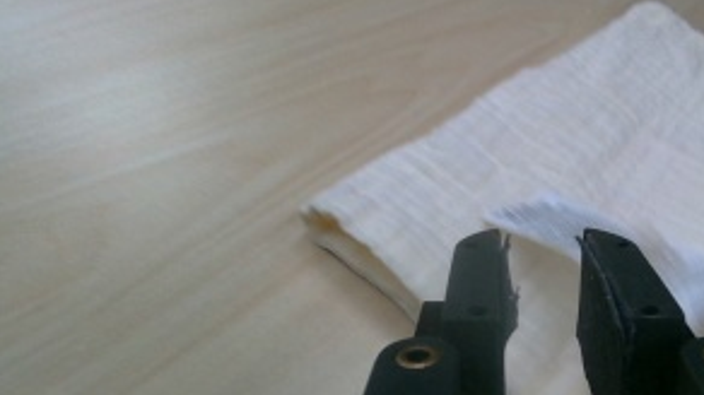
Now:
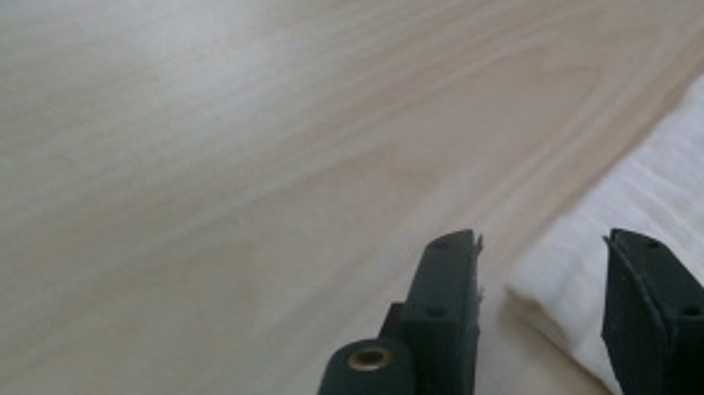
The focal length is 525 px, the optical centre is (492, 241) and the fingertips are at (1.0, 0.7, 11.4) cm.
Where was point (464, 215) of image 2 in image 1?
[285, 187]
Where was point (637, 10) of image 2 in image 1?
[449, 50]
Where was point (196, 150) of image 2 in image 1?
[66, 141]
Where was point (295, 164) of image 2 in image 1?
[153, 152]
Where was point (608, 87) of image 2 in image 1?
[415, 102]
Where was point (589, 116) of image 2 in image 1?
[397, 121]
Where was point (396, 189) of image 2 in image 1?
[234, 169]
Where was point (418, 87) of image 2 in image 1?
[263, 102]
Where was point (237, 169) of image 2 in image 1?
[102, 155]
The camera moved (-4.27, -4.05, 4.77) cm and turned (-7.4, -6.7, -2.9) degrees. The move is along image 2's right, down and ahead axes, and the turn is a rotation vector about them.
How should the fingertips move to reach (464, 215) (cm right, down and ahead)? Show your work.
Match in image 1: (285, 187)
Lens distortion: small
Corrected for the turn = (285, 187) rotated by (7.4, 6.7, 2.9) degrees = (354, 112)
Disparity in x = 354 − 464 = -110 px
Pixels from centre = 354 − 492 = -138 px
Depth = (focal length × move right − pixels from centre × move ahead) ÷ disparity = (525 × (-4.27) − (-138) × 4.77) ÷ (-110) = (-2241.75 − (-658.26)) ÷ (-110) = -1583.49 ÷ (-110) = 14.4 cm
Right of the camera = (x − centre x) × depth ÷ focal length = (464 − 492) × 14.4 ÷ 525 = -0.8 cm
Down from the camera = (y − centre y) × depth ÷ focal length = (215 − 241) × 14.4 ÷ 525 = -0.7 cm
Offset = (right, down, depth) − fingertips = (-0.8, -0.7, 14.4) − (1.0, 0.7, 11.4) = (-1.8, -1.4, 3.0) cm
Between the fingers? no
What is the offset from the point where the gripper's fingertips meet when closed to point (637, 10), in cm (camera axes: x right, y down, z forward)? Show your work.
Match in image 1: (449, 50)
Lens distortion: small
Corrected for the turn = (449, 50) rotated by (7.4, 6.7, 2.9) degrees = (522, -31)
Disparity in x = 522 − 637 = -115 px
Pixels from centre = 522 − 492 = 30 px
Depth = (focal length × move right − pixels from centre × move ahead) ÷ disparity = (525 × (-4.27) − 30 × 4.77) ÷ (-115) = (-2241.75 − 143.1) ÷ (-115) = -2384.85 ÷ (-115) = 20.7 cm
Right of the camera = (x − centre x) × depth ÷ focal length = (637 − 492) × 20.7 ÷ 525 = 5.7 cm
Down from the camera = (y − centre y) × depth ÷ focal length = (10 − 241) × 20.7 ÷ 525 = -9.1 cm
Offset = (right, down, depth) − fingertips = (5.7, -9.1, 20.7) − (1.0, 0.7, 11.4) = (4.7, -9.8, 9.3) cm
Between the fingers? no
